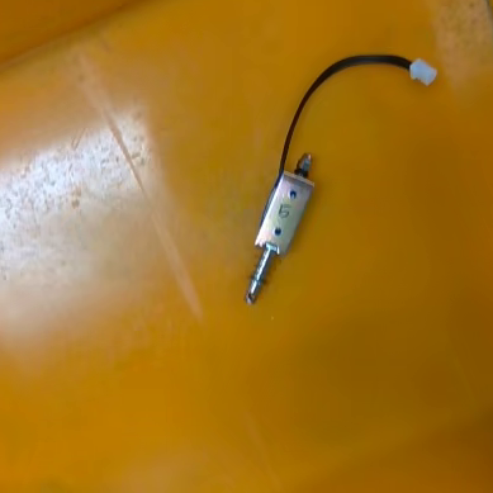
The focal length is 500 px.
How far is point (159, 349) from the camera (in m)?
0.218
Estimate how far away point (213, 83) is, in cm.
19.3
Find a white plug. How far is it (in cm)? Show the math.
Position in the image: (421, 70)
Edge pixels: (410, 66), (435, 78)
Span in the image = sqrt((435 - 410)**2 + (78 - 66)**2) = 28 px
Actual span ~ 1.0 cm
Depth = focal length * actual span / span in the image = 500 * 1.0 / 28 = 17.9 cm
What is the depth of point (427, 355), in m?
0.222
